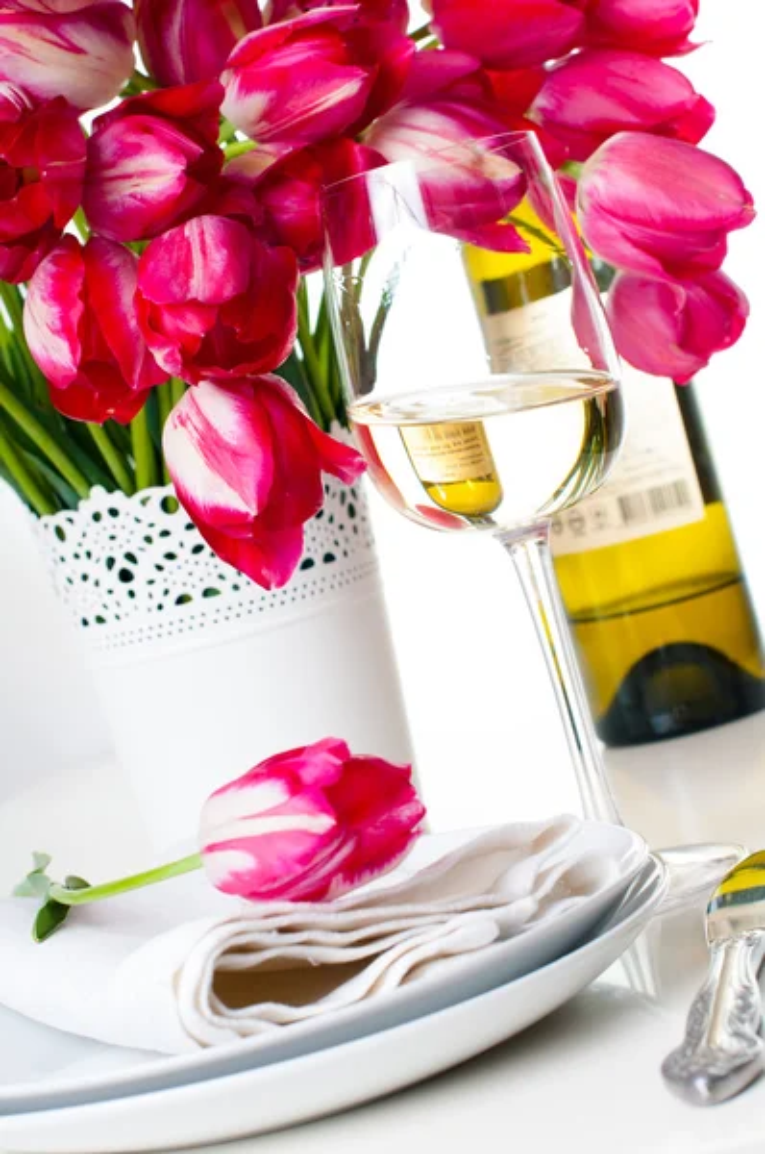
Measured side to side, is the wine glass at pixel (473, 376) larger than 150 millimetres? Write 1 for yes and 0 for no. 0
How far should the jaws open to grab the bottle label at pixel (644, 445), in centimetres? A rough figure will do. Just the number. 7
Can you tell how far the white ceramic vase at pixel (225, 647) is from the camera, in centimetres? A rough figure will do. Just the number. 85
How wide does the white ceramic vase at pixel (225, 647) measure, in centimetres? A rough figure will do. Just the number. 13
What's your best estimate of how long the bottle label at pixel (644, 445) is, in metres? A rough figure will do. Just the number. 0.10
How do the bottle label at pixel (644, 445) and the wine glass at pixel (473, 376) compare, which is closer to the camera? wine glass
